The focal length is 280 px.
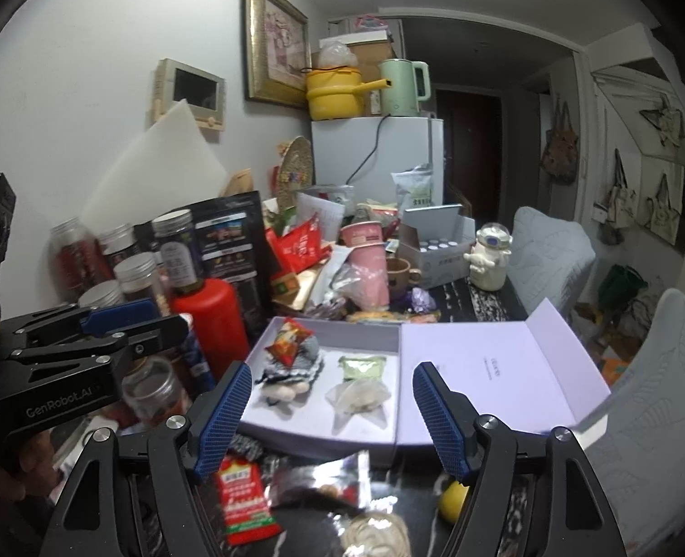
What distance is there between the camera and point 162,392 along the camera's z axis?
10.20 inches

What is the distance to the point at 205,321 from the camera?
0.35m

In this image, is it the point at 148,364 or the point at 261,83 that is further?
the point at 261,83

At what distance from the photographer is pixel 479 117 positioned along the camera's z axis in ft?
9.68

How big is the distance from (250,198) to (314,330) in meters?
0.25

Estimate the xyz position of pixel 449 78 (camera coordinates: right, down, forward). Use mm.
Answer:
(1375, -2538, 2674)

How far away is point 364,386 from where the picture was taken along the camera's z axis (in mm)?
345

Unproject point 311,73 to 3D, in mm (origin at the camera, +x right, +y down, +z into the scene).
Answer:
(-112, -792, 863)

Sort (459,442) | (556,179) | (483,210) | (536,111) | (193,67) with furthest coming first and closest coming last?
(483,210), (536,111), (556,179), (193,67), (459,442)

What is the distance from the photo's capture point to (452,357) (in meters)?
0.35

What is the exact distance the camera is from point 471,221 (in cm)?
68.2

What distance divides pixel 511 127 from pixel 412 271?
3.52 metres

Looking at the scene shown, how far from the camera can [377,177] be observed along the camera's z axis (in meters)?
1.02

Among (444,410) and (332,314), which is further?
(332,314)

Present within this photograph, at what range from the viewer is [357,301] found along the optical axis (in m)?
0.51

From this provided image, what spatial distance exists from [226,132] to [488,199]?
368.3 centimetres

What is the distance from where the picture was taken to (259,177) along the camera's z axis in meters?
0.84

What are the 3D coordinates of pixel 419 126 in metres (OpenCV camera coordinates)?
(0.288, -0.562, 0.899)

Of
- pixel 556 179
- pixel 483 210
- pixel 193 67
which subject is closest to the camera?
pixel 193 67

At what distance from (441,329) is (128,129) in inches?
26.31

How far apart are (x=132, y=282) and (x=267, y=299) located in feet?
0.87

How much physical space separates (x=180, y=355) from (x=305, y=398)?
193mm
